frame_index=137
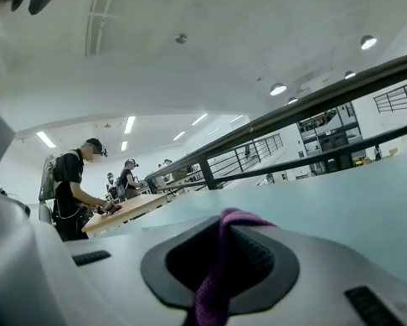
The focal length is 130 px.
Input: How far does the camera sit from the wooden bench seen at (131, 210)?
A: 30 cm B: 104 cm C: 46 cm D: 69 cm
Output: B
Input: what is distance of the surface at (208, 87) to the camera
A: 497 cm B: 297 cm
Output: B
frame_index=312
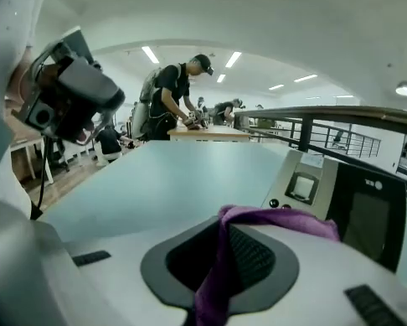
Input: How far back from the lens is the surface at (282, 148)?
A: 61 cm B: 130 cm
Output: A
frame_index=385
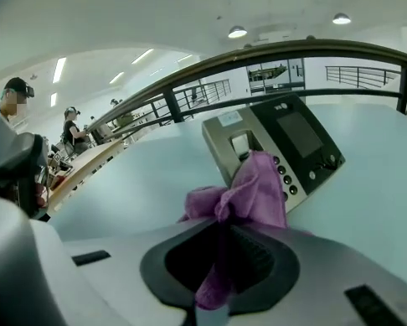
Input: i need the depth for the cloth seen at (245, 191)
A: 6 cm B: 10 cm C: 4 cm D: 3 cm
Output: B
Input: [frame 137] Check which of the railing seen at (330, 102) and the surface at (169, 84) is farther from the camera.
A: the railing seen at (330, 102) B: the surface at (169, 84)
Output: B
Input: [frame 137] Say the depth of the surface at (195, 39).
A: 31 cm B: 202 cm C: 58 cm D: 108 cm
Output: B
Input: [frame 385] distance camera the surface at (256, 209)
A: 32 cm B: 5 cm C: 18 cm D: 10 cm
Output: D
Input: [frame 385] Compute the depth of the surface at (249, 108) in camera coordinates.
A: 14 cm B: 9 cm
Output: A
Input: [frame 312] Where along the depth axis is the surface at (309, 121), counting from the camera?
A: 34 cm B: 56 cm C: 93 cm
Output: B
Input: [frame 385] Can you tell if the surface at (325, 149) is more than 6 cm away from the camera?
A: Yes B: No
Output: A
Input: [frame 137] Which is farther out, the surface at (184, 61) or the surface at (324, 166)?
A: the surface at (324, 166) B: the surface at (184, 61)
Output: A
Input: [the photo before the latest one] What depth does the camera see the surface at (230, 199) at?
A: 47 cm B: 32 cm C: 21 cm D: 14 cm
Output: C
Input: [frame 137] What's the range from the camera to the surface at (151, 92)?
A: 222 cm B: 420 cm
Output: A
